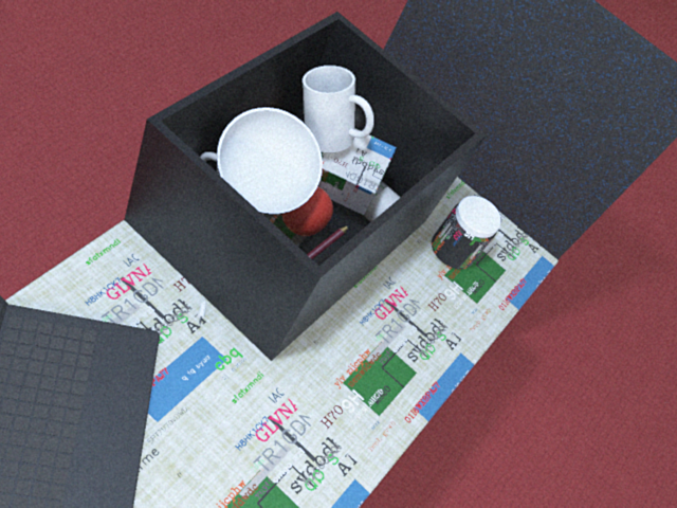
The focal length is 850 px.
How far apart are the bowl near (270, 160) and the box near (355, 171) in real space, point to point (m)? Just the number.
0.14
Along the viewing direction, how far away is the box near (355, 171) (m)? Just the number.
1.26
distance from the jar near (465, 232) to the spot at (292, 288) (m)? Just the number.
0.37
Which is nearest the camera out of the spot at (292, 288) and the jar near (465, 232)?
spot at (292, 288)
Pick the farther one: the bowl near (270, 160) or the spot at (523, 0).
spot at (523, 0)
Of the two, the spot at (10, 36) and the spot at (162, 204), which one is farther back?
spot at (10, 36)
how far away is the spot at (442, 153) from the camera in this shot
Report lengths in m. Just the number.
1.31
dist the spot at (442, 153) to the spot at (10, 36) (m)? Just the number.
1.41
